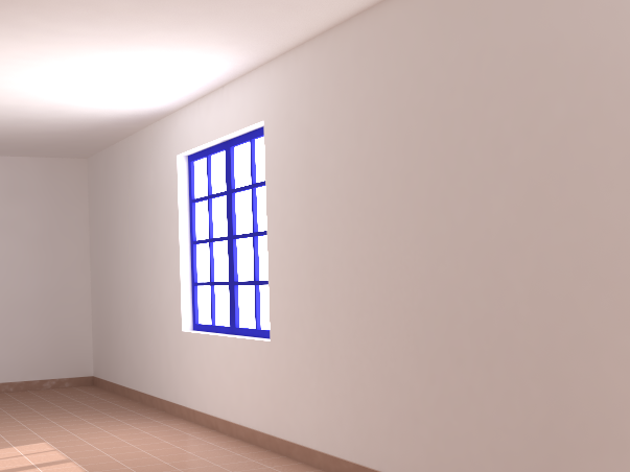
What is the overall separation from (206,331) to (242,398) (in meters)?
1.02

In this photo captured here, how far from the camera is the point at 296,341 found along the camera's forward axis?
5.63 metres

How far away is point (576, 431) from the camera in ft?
11.5

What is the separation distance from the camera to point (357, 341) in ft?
16.3

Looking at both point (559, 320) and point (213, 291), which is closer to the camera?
point (559, 320)

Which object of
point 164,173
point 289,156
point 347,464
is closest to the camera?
point 347,464

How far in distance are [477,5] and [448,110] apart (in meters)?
0.47

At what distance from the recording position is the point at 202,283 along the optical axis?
7.34 metres

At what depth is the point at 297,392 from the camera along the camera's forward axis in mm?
5626

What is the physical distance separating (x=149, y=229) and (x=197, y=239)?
811 mm

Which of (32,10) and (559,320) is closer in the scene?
(559,320)

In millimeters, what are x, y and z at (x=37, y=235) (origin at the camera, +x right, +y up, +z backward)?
(-2990, 4, -9926)

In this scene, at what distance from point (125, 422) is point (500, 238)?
4.38 m

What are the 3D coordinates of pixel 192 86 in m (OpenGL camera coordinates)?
(-0.87, 1.06, -6.61)

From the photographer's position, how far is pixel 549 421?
11.9ft

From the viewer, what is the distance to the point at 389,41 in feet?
15.4

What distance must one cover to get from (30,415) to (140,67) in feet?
11.5

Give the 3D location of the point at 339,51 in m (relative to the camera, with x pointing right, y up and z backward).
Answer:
(0.13, 1.01, -5.14)

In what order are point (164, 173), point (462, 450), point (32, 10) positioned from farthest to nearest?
point (164, 173)
point (32, 10)
point (462, 450)

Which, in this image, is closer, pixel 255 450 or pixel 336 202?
pixel 336 202

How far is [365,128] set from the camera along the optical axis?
4.89 meters

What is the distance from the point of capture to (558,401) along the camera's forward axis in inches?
141

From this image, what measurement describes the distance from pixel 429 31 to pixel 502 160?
823mm
